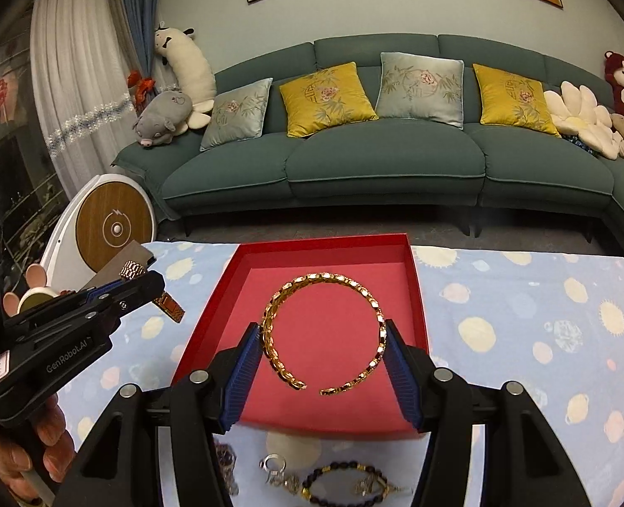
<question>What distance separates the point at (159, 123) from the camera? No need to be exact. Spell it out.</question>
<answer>one thousand seven millimetres</answer>
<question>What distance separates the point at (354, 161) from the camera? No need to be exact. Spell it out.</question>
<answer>eight hundred eight millimetres</answer>
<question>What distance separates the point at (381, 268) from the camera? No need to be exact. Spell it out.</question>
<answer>three hundred forty-four millimetres</answer>
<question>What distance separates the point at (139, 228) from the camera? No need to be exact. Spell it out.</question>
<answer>one thousand sixty-seven millimetres</answer>
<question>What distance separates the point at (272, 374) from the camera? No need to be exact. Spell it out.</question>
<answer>two hundred fifty-four millimetres</answer>
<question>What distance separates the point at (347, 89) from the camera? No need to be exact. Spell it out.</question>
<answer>one thousand twenty-eight millimetres</answer>
